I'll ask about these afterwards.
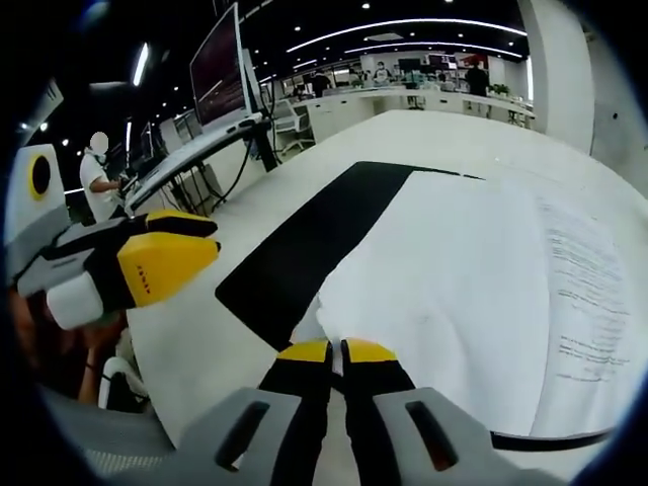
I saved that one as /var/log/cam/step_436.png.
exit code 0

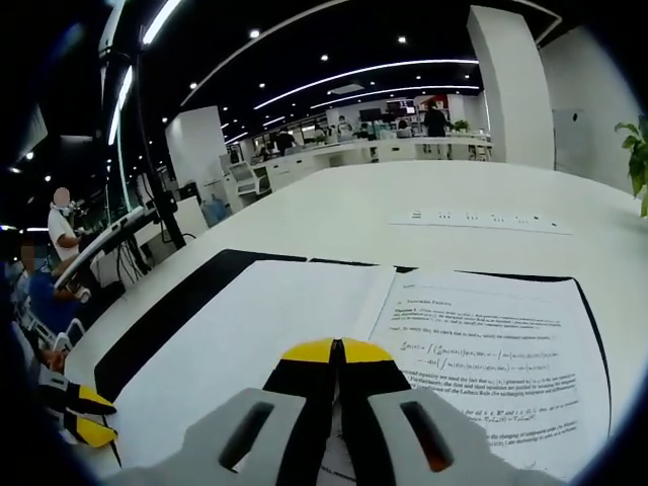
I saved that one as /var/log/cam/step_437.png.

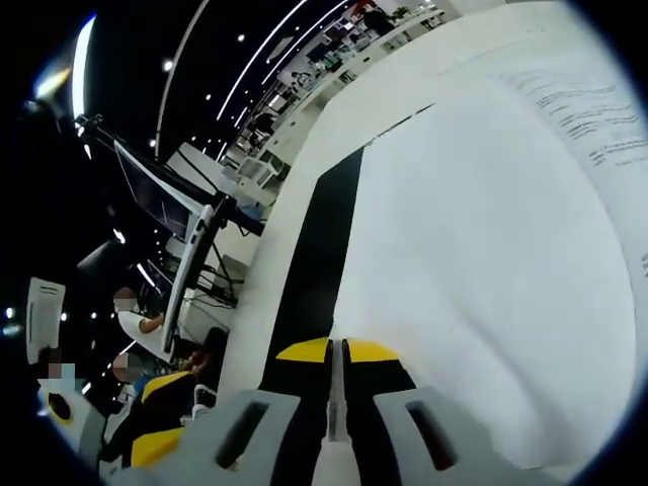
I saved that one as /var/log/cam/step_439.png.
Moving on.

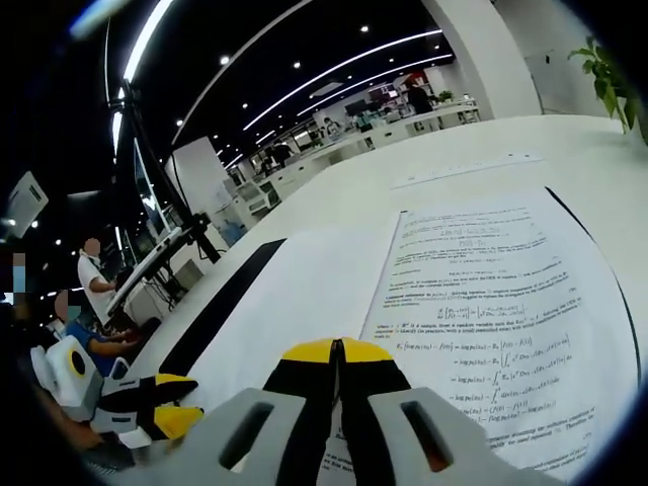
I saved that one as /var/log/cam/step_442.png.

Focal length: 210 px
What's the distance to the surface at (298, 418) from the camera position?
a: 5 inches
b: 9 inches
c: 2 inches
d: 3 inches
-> c: 2 inches
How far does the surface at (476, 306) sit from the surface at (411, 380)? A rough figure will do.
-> 2 inches
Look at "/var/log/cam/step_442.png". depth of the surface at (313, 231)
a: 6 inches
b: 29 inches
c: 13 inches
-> c: 13 inches
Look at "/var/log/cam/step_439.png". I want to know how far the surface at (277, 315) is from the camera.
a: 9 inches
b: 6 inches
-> a: 9 inches
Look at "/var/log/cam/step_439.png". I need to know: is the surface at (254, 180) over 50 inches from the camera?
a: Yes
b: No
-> a: Yes
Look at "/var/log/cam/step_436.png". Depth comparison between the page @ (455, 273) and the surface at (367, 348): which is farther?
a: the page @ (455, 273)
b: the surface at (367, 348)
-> a: the page @ (455, 273)
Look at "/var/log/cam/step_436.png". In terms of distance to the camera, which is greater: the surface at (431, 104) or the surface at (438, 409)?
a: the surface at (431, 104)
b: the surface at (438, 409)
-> a: the surface at (431, 104)
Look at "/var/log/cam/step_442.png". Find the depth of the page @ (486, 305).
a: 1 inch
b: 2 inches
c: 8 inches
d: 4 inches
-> d: 4 inches
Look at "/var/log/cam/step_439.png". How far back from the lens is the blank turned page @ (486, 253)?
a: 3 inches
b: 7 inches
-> a: 3 inches
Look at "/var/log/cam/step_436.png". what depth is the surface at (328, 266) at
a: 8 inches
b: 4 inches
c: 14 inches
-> a: 8 inches
